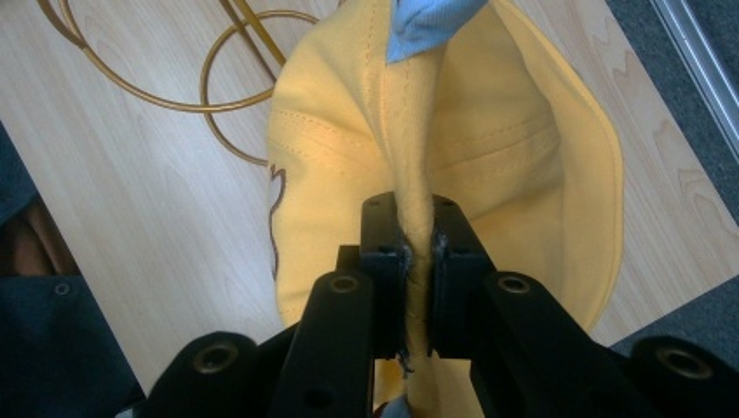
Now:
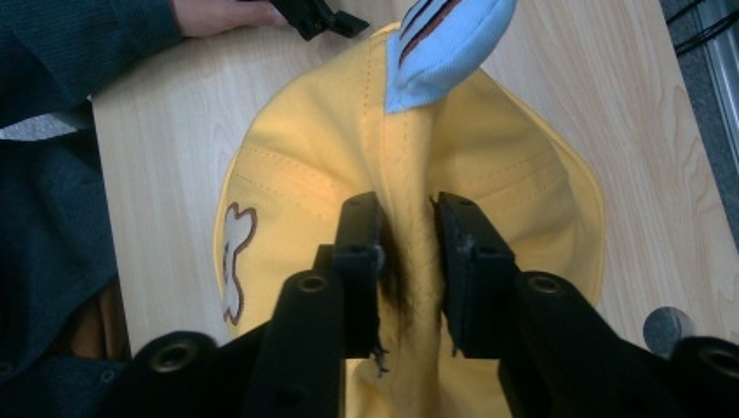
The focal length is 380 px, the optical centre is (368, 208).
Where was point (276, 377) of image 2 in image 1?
on the gripper
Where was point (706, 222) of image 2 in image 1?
out of view
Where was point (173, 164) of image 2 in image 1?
[55, 67]
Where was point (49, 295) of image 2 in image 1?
out of view
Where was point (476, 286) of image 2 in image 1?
on the gripper
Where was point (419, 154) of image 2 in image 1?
moved
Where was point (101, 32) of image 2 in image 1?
out of view
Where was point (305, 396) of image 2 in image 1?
on the gripper
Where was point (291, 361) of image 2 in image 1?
on the gripper
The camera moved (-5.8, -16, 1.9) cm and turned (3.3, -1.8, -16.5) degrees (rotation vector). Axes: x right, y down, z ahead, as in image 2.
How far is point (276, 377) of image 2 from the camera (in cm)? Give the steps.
Match in image 1: it moves with the camera, so can't triangulate
Depth by eye ≈ 5.2 cm
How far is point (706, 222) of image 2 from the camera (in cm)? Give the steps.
Match in image 1: out of view, so can't triangulate
Depth by eye ≈ 36.9 cm
